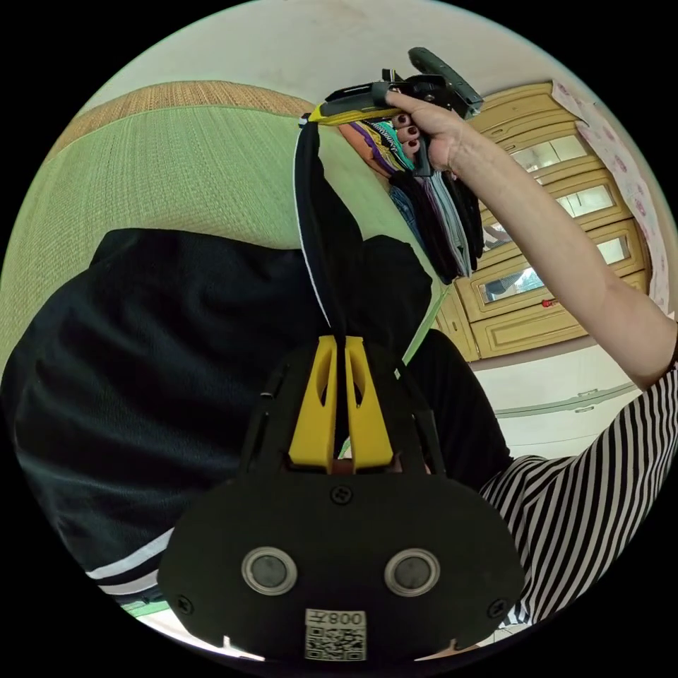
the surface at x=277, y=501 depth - 0.045 m.
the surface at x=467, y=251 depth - 0.646 m.
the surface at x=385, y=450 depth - 0.065 m.
